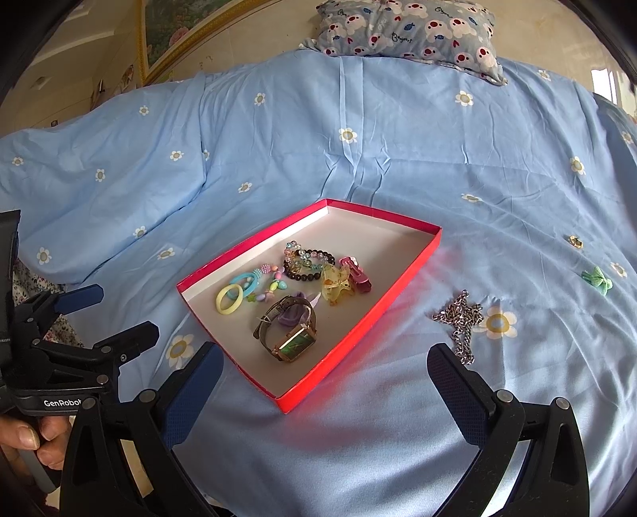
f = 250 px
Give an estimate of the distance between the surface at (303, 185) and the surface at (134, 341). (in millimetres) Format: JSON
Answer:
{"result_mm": 538}
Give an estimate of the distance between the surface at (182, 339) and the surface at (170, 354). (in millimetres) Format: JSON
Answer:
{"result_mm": 24}
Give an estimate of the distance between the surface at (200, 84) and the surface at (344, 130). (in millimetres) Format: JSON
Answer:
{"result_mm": 744}
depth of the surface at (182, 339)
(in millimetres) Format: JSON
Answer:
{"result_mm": 239}
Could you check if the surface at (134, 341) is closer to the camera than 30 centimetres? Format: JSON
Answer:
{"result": true}
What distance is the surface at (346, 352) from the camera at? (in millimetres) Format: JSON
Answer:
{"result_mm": 190}
